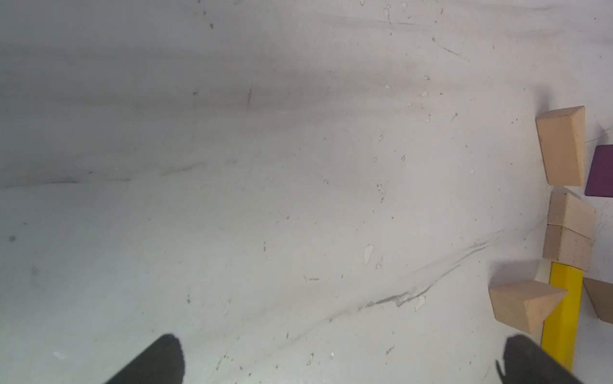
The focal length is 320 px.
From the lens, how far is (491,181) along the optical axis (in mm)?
243

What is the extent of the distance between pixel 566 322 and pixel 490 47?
0.24 meters

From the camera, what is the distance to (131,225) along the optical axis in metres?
0.15

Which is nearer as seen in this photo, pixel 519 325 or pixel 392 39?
pixel 392 39

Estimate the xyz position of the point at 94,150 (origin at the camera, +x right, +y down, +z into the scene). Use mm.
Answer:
(-83, -16, 140)

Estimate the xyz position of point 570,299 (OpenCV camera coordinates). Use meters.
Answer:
(0.239, 0.092, 0.273)

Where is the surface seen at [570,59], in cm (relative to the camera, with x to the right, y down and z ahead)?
(26.5, -12.4, 28.8)

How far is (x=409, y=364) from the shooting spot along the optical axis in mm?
214

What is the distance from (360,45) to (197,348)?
0.560ft

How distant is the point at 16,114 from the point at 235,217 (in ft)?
0.28

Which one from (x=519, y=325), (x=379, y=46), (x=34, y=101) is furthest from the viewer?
(x=519, y=325)

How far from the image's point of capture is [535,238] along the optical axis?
0.27 m

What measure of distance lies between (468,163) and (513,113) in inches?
2.77

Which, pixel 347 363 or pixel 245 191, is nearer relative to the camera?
pixel 245 191

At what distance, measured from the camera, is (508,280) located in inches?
10.09

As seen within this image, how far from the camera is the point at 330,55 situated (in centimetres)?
18.0

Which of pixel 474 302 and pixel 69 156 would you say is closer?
pixel 69 156

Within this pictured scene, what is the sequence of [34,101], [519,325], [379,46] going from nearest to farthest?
[34,101] → [379,46] → [519,325]

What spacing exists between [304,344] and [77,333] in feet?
0.33

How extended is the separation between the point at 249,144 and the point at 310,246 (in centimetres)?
6.0

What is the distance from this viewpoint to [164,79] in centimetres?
14.8

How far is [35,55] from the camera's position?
0.13m

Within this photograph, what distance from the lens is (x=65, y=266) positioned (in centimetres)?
13.9
